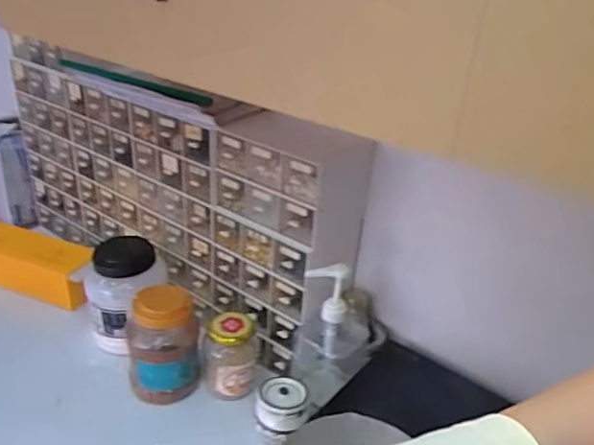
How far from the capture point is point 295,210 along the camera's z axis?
36.12 inches

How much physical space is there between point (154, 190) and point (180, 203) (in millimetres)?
76

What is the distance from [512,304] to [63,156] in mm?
1086

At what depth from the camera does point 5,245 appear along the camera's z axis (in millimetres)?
1290

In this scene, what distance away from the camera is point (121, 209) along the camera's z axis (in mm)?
1263

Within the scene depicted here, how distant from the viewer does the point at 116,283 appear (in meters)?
1.063

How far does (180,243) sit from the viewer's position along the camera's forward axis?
3.794 ft

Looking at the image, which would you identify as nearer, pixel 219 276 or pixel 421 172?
pixel 421 172

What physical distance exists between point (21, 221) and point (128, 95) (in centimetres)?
74.5

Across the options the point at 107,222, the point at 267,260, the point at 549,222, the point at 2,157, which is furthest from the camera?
the point at 2,157

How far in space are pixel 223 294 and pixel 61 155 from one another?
59.1cm

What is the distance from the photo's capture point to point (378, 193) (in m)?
0.956

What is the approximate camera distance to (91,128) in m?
1.225

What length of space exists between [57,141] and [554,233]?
1.146 meters

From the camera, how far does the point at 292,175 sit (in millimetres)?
905

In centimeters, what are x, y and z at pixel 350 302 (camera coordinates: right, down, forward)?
(10.9, 16.2, 109.7)

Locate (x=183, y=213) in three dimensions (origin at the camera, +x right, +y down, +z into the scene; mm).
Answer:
(-234, -19, 1119)

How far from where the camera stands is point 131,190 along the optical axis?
1.202m

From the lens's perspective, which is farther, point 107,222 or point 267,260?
point 107,222

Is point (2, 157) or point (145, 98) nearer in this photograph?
point (145, 98)

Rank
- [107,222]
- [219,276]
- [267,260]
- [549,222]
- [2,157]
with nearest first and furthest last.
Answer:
1. [549,222]
2. [267,260]
3. [219,276]
4. [107,222]
5. [2,157]

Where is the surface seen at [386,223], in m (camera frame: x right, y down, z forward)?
(0.158, 0.003, 0.963)

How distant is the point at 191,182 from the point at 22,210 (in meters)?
0.782
